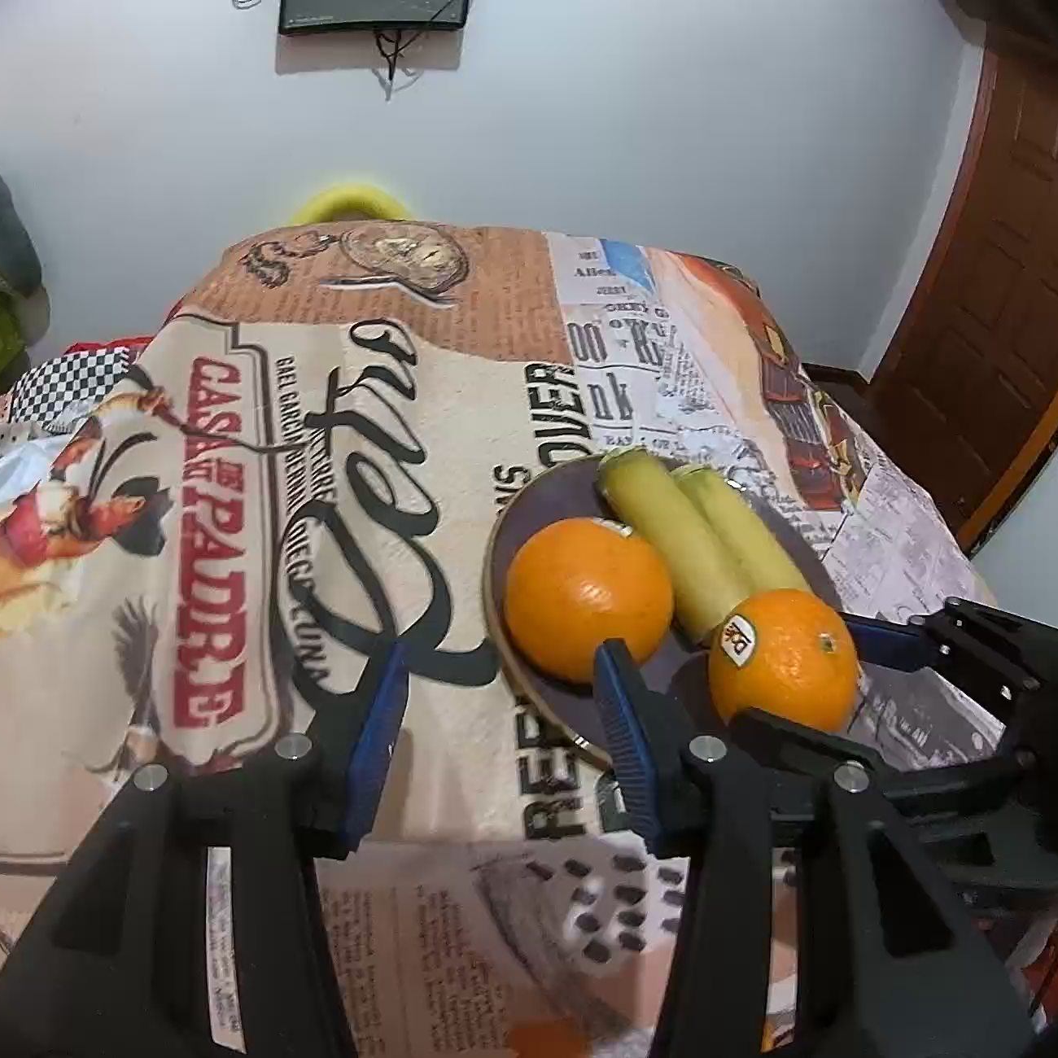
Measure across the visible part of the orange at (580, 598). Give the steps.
Actual size ~ 6.5 cm
Opposite edges: (507, 627), (665, 566)
Apparent size = sqrt((665 - 507)**2 + (627 - 566)**2) = 169 px
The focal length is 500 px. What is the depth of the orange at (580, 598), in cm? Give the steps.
Depth = focal length * actual size / apparent size = 500 * 6.5 / 169 = 19.2 cm
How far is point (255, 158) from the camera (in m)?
0.811
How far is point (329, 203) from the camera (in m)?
0.932
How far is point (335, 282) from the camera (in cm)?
36.5
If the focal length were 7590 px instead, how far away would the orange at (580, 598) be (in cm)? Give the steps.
Depth = focal length * actual size / apparent size = 7590 * 6.5 / 169 = 291.9 cm
